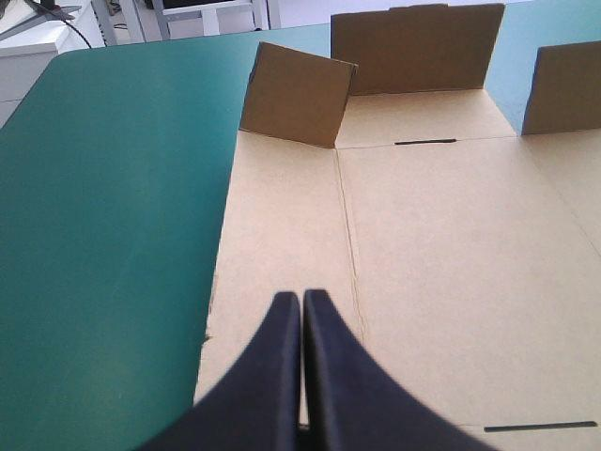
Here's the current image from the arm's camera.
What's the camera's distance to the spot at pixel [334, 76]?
About 41.3 centimeters
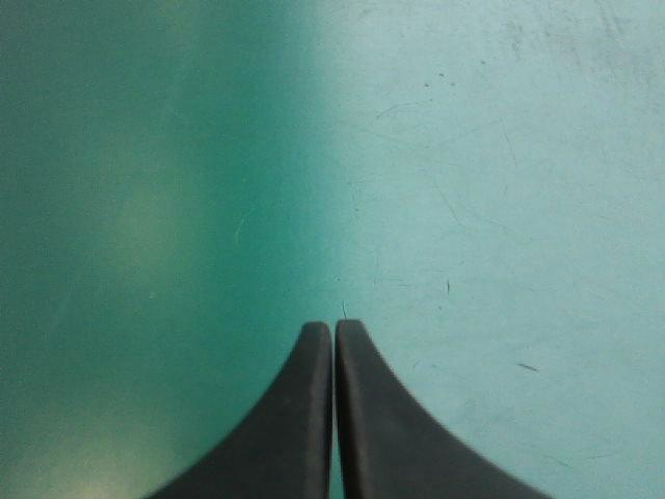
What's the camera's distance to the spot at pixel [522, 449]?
About 22.7 centimeters
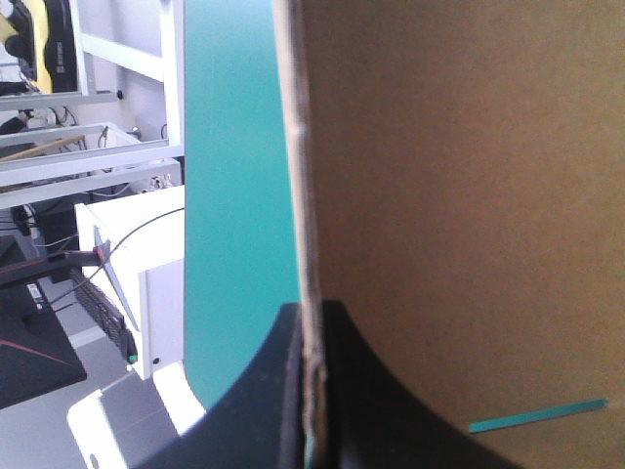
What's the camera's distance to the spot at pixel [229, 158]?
About 46.0 centimeters
